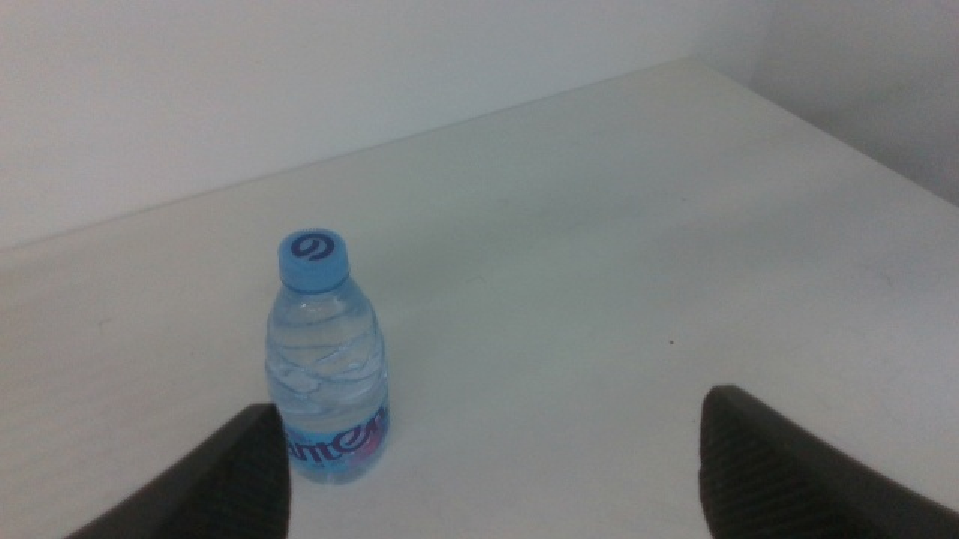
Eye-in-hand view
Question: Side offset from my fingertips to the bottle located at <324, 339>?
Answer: 7.9 cm to the left

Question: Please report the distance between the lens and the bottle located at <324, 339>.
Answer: 32.9 cm

